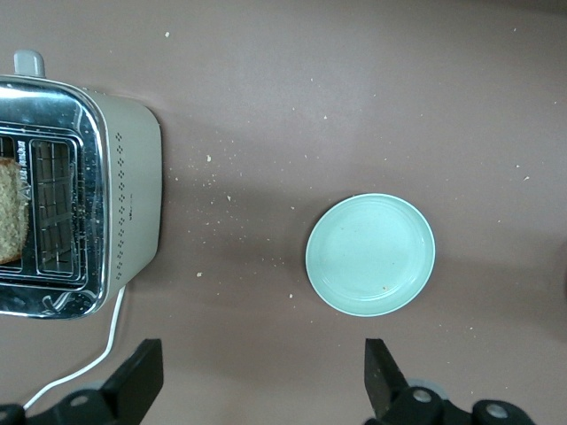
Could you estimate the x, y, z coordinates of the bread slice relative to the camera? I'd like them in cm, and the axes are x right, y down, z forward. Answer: (-27.2, -1.3, 33.9)
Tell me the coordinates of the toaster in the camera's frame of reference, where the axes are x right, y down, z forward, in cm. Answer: (-19.1, -6.7, 32.5)
